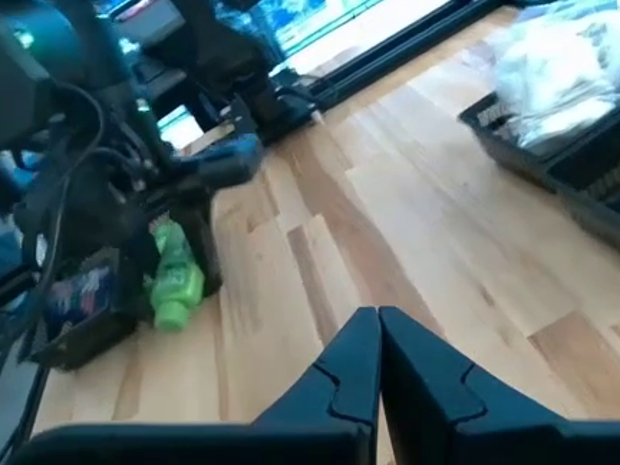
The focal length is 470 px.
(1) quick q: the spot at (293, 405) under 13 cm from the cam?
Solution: Yes
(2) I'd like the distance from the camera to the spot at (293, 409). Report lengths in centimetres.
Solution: 6.0 cm.
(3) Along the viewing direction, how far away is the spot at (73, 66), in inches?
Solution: Roughly 11.1 in from the viewpoint.
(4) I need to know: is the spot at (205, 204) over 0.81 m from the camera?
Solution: No
